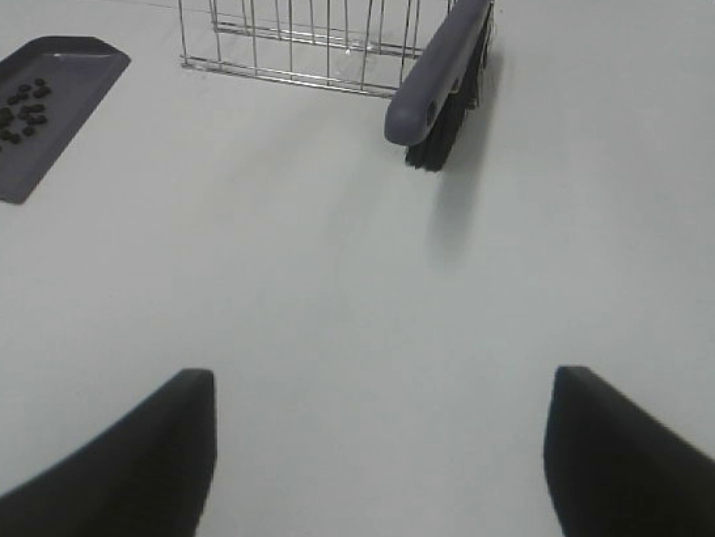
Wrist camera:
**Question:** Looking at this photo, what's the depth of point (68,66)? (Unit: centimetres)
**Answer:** 65.2 cm.

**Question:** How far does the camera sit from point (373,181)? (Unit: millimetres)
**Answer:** 555 mm.

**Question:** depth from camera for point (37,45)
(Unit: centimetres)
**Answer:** 66.1 cm.

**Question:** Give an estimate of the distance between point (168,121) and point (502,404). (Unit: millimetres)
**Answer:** 392 mm.

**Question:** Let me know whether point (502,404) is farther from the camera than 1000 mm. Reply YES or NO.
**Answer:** NO.

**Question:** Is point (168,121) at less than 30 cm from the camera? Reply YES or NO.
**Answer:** NO.

